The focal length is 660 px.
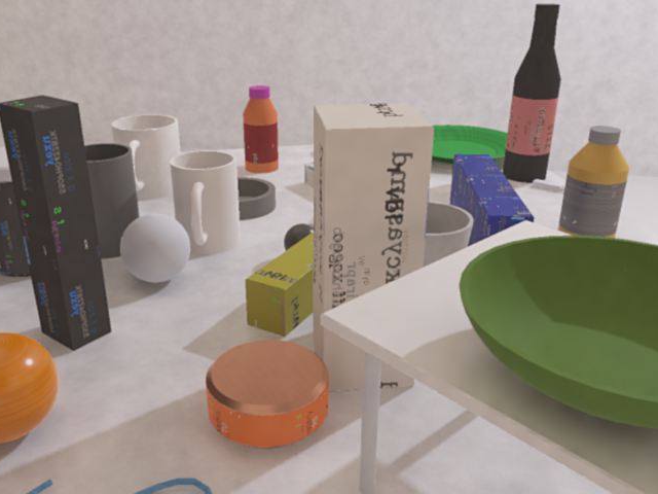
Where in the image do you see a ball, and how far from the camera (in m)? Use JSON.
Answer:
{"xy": [155, 248], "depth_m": 0.608}

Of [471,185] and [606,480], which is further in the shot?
[471,185]

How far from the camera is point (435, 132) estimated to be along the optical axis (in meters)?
1.124

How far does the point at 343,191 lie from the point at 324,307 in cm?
8.5

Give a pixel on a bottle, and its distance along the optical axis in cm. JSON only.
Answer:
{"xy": [534, 102], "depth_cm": 88.4}

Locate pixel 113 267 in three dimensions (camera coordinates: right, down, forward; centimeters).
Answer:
(-22.2, 2.1, 67.6)

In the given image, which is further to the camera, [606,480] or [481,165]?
[481,165]

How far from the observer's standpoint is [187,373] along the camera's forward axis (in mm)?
510

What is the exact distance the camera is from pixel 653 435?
0.890 ft

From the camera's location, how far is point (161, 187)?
0.858m

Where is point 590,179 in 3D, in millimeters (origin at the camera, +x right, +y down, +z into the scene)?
(273, -70, 700)

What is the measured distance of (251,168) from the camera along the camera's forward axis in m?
0.958

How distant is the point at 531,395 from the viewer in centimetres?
29.4

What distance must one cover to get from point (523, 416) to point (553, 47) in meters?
0.709

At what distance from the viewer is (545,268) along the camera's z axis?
0.359 metres

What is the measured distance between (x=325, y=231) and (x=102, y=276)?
213 mm

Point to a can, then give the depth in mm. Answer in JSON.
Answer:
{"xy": [267, 393], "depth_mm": 432}

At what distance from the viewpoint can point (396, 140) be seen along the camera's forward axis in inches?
16.43

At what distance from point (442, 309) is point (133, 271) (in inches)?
14.09
